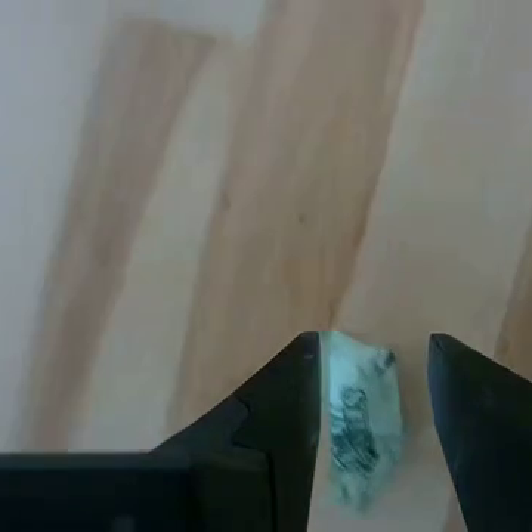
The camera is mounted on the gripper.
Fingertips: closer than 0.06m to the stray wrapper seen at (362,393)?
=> Yes.
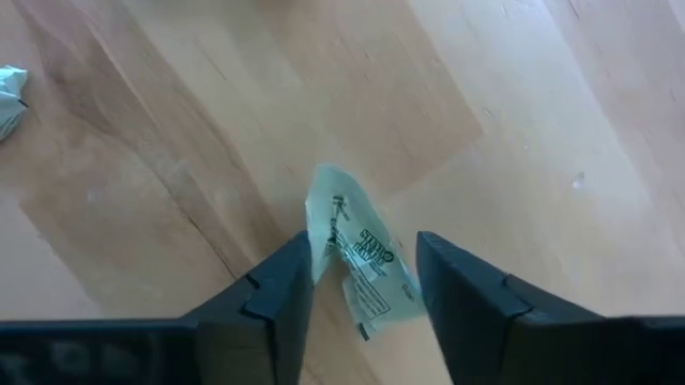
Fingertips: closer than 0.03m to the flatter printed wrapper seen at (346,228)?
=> Yes.
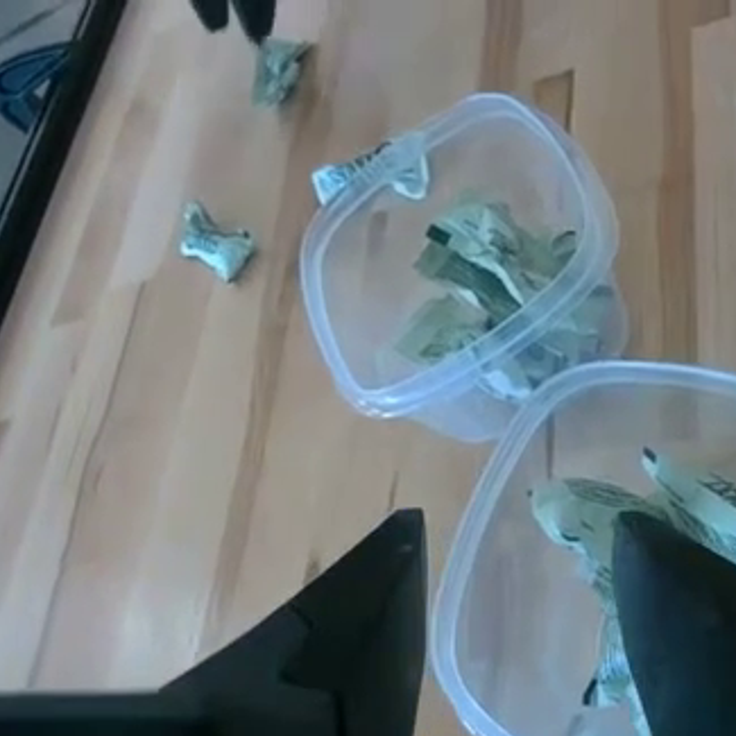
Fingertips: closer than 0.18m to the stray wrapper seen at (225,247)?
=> No.
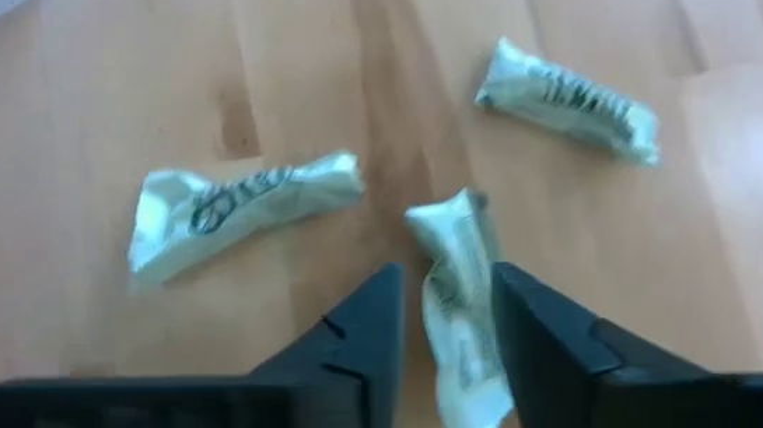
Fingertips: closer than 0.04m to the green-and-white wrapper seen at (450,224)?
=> Yes.
